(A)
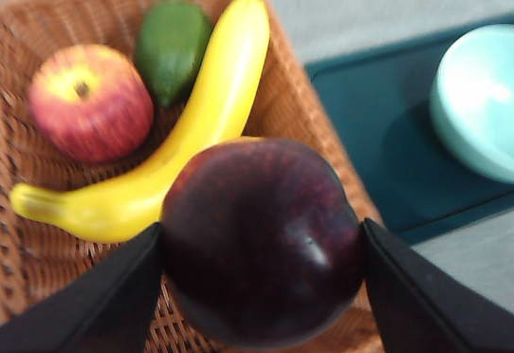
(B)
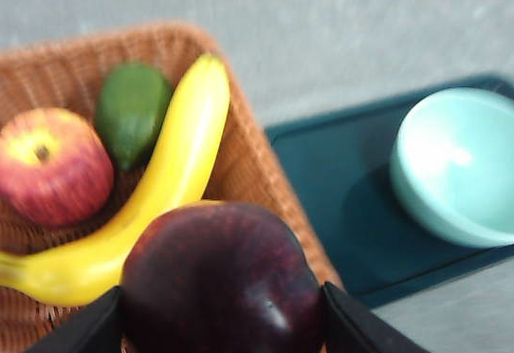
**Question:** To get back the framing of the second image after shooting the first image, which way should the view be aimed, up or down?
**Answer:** up

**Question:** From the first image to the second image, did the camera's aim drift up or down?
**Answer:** up

